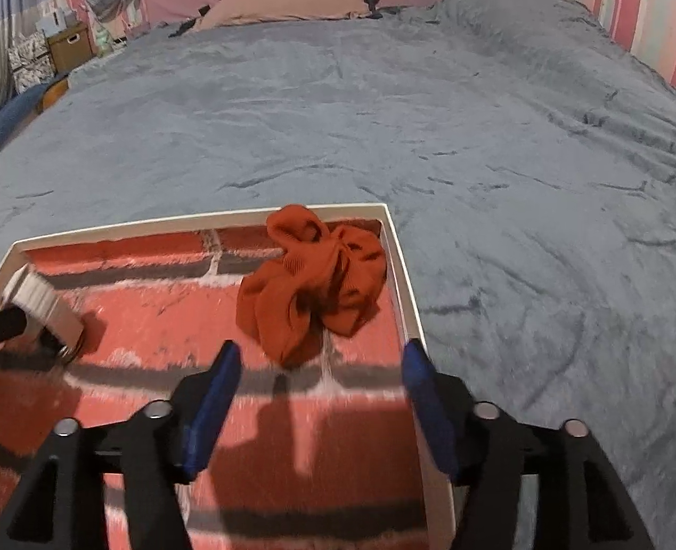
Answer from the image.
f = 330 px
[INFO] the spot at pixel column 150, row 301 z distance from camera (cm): 20
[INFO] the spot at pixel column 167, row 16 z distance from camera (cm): 105
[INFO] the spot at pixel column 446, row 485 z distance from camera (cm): 11
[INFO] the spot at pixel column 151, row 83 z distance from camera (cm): 50
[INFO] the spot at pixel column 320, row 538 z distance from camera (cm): 12
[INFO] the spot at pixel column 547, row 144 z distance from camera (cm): 34
